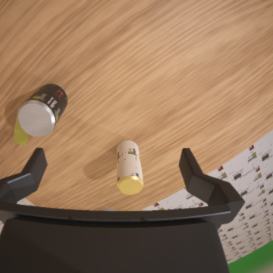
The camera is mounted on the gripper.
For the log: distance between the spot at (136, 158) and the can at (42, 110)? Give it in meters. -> approx. 0.218 m
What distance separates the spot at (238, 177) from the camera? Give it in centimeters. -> approx. 180.9 cm
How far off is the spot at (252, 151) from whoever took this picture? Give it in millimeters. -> approx. 1651 mm
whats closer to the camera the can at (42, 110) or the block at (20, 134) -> the can
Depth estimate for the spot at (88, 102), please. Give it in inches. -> approx. 16.4 in
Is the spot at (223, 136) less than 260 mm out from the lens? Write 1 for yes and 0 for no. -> 0
